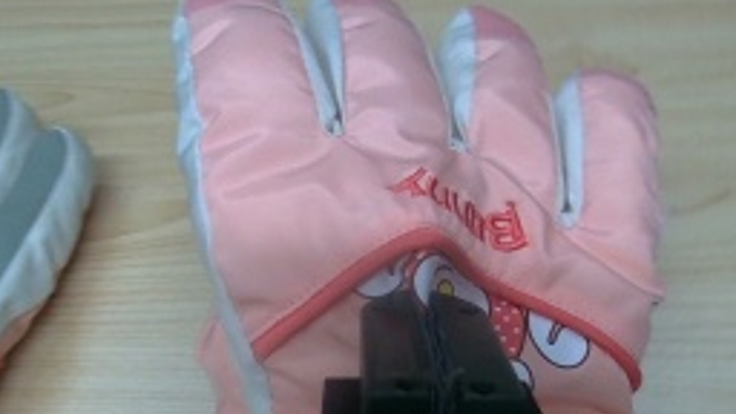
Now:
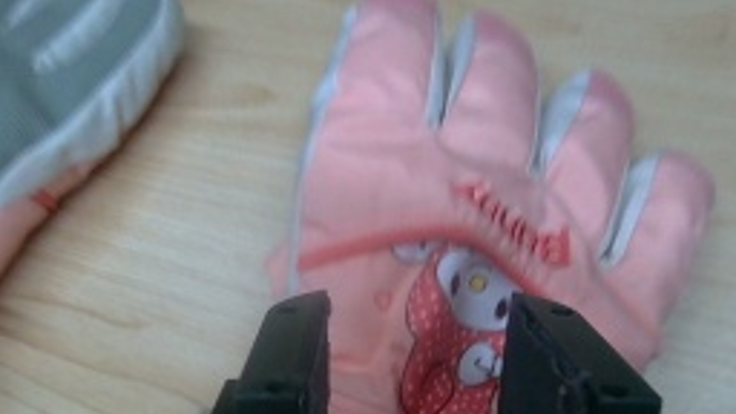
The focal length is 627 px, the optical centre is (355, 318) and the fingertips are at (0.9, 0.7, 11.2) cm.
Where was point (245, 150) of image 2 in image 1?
[186, 263]
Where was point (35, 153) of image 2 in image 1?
out of view
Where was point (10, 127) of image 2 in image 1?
out of view
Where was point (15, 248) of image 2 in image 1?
out of view
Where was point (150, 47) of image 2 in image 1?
[67, 185]
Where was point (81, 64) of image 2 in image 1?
out of view
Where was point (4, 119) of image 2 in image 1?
out of view
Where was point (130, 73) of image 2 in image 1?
[53, 214]
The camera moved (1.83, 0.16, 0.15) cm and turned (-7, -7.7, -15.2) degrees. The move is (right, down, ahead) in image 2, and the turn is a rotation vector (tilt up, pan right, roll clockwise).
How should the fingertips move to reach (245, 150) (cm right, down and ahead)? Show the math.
Same point in image 1: (186, 263)
Lens distortion: small
With the camera's turn undone = (186, 263) rotated by (7, 7.7, 15.2) degrees = (300, 156)
Parallax in x = 300 - 245 = 55 px
Pixels from centre = 300 - 355 = -55 px
Depth = (focal length × move right - pixels from centre × move ahead) / parallax = (627 × 1.83 - (-55) × 0.15) / 55 = (1147.41 - (-8.25)) / 55 = 1155.66 / 55 = 21.0 cm
Right of the camera = (x - centre x) × depth / focal length = (245 - 355) × 21.0 / 627 = -3.7 cm
Down from the camera = (y - centre y) × depth / focal length = (150 - 318) × 21.0 / 627 = -5.6 cm
Offset = (right, down, depth) - fingertips = (-3.7, -5.6, 21.0) - (0.9, 0.7, 11.2) = (-4.6, -6.3, 9.8) cm
Is that point where the fingertips would close? no
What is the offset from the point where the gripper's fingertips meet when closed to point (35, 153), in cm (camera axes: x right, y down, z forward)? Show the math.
Same point in image 1: out of view, so can't triangulate
Depth by eye ≈ 18.7 cm
Right of the camera = (x - centre x) × depth / focal length = (35 - 355) × 18.7 / 627 = -9.5 cm
Down from the camera = (y - centre y) × depth / focal length = (153 - 318) × 18.7 / 627 = -4.9 cm
Offset = (right, down, depth) - fingertips = (-9.5, -4.9, 18.7) - (0.9, 0.7, 11.2) = (-10.4, -5.6, 7.5) cm
Is that point where the fingertips would close? no
